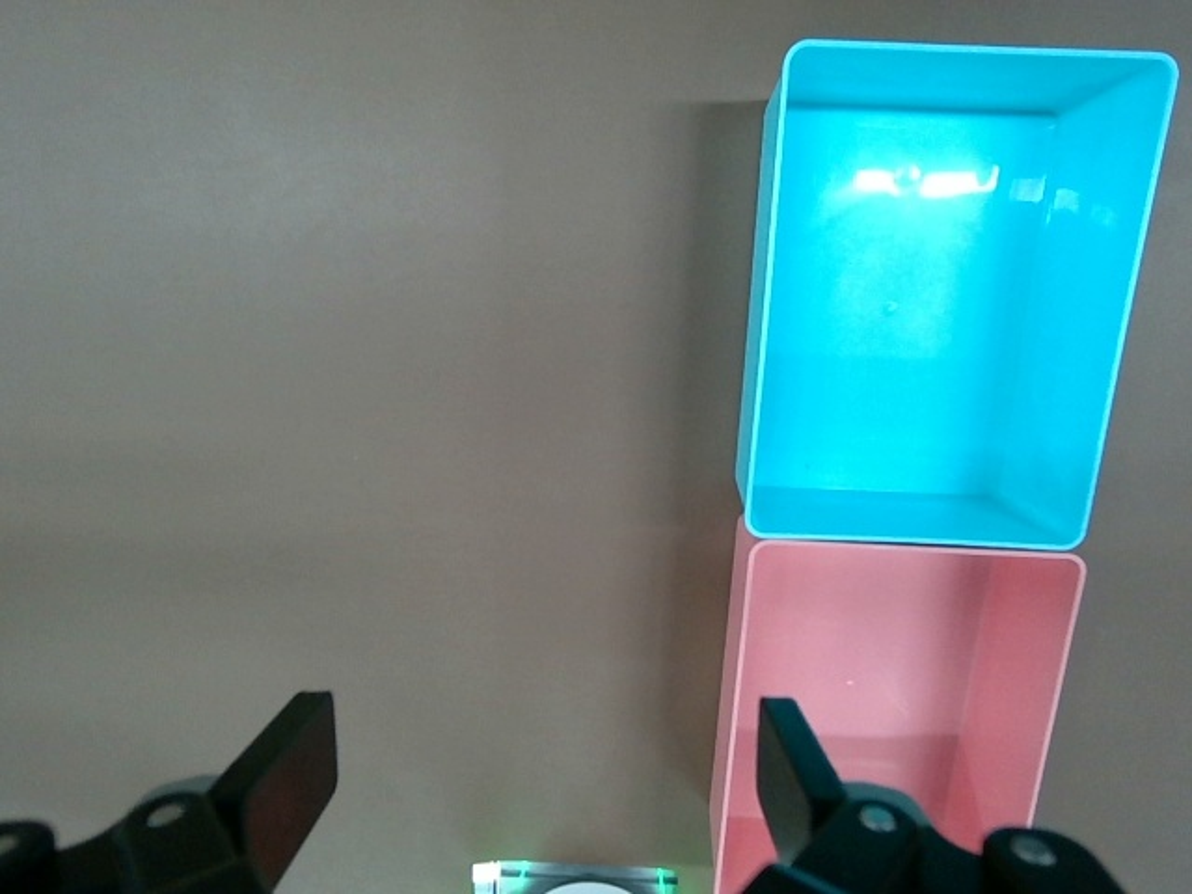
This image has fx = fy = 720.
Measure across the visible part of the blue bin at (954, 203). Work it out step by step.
Actual span ≈ 32.3 cm
Opposite edges: (934, 543), (974, 48)
Apparent span = sqrt((974 - 934)^2 + (543 - 48)^2) = 497 px
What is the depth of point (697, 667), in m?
0.64
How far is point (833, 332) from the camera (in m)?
0.58
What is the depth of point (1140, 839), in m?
0.66
